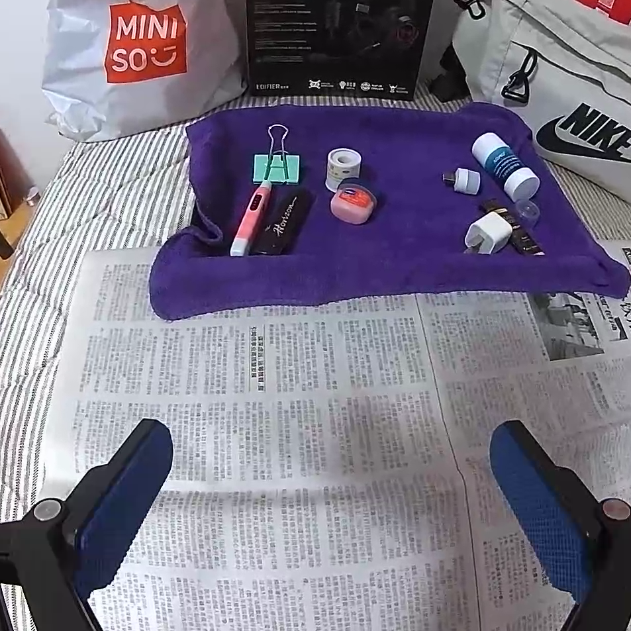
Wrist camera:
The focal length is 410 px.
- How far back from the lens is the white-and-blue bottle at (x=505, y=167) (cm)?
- About 35 cm
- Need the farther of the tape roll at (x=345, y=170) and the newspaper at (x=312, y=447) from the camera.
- The tape roll
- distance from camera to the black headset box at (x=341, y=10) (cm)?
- About 36 cm
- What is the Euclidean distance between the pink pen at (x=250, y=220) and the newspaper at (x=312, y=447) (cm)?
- About 18 cm
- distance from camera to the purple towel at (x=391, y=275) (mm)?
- About 282 mm
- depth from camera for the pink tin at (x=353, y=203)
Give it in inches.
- About 13 in
